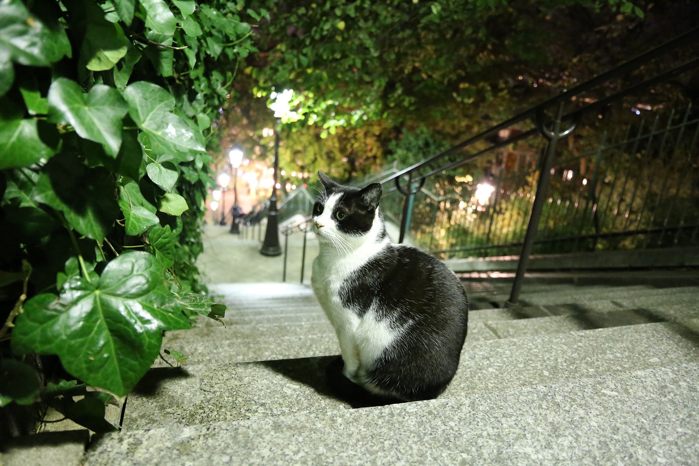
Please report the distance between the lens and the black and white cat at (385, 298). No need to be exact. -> 657 millimetres
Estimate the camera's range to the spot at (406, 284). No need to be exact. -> 662 millimetres
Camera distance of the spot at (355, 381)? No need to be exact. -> 681 millimetres
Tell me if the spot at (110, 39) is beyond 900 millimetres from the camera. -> no
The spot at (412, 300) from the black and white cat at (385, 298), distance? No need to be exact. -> 38 millimetres
